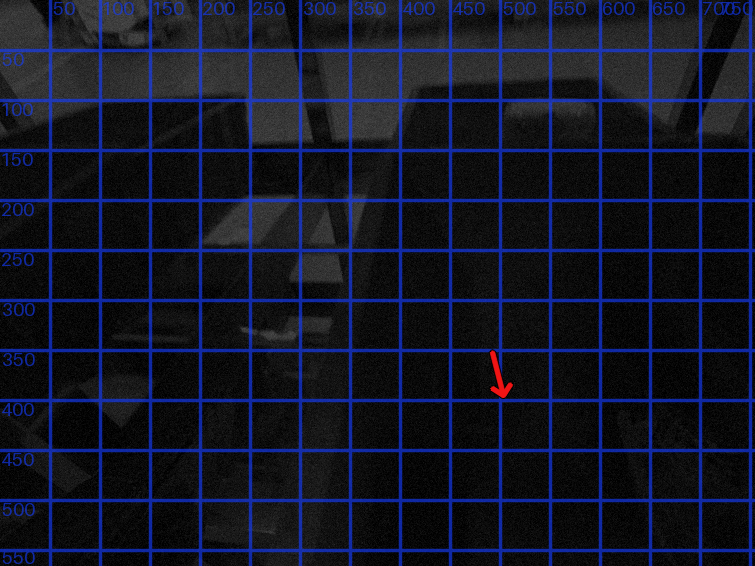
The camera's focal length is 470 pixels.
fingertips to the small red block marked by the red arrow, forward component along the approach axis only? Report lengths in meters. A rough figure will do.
0.22 metres
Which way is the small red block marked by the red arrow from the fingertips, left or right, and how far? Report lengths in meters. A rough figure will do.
right 0.09 metres
